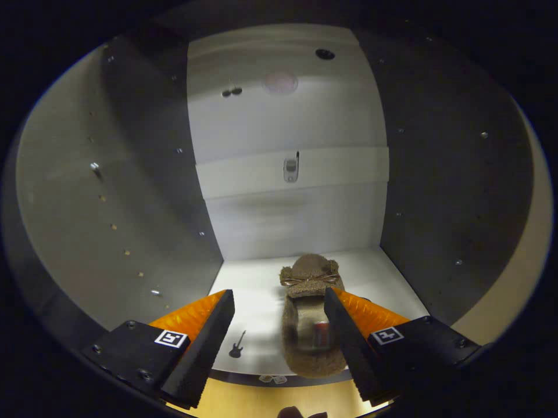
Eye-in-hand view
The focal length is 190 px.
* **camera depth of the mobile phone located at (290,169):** 12.2 inches.
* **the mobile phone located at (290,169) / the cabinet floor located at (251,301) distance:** 10.0 inches.
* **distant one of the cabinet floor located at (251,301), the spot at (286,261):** The spot at (286,261).
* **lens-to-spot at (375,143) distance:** 11.3 inches.
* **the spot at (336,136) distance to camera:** 11.2 inches.
